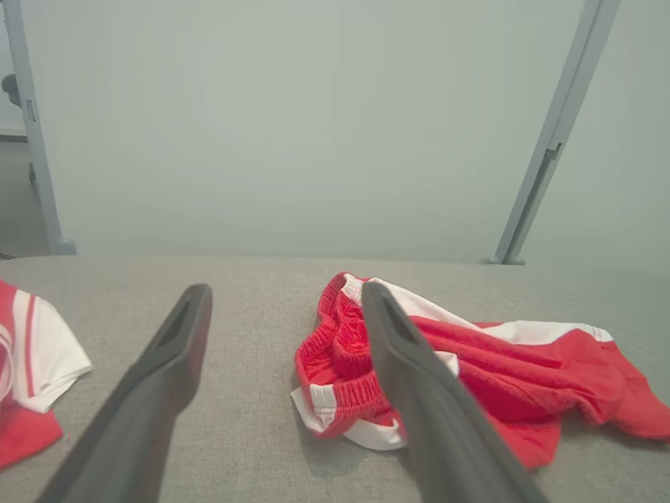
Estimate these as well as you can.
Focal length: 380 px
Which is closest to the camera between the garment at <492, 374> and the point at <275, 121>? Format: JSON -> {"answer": "garment at <492, 374>"}
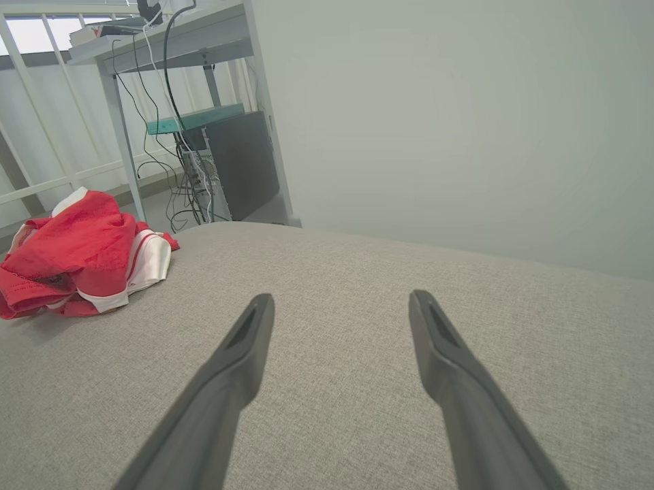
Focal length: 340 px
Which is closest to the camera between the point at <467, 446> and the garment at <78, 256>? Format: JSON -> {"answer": "point at <467, 446>"}
